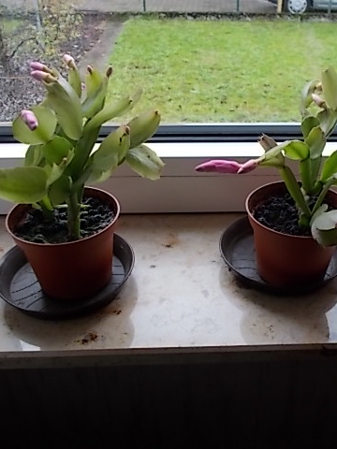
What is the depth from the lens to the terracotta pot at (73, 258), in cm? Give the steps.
Opposite edges: (5, 218), (118, 218)
True size across the view ≈ 9.8 cm
Size in pixels = 118 - 5 = 113 px
Focal length ≈ 520 px
Distance from the camera = focal length × true size / size in pixels = 520 × 9.8 / 113 = 45.1 cm
